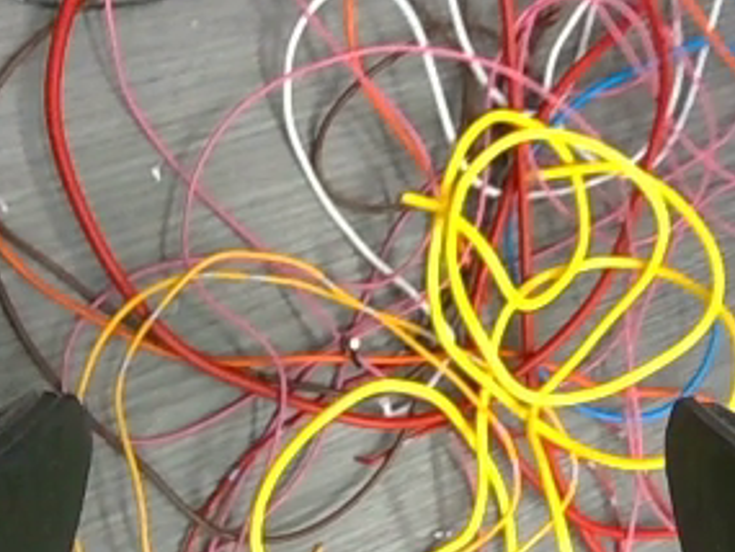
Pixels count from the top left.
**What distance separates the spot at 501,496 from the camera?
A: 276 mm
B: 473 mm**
A

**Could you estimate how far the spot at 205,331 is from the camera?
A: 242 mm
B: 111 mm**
A

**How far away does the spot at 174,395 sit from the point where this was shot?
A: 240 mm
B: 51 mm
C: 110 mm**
A

